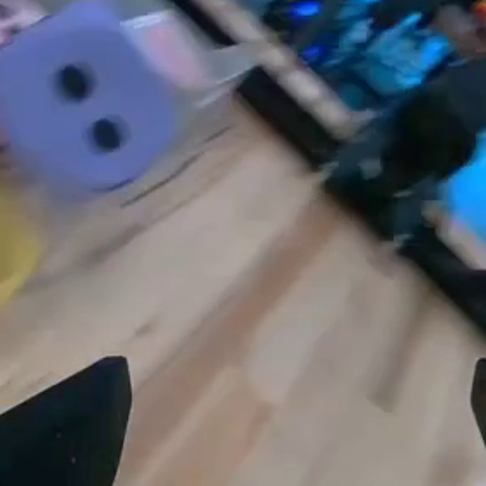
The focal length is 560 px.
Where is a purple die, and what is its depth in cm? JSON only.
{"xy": [69, 91], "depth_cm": 25.2}
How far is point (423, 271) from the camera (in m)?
0.62
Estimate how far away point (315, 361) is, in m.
0.44
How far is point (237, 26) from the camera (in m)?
0.68
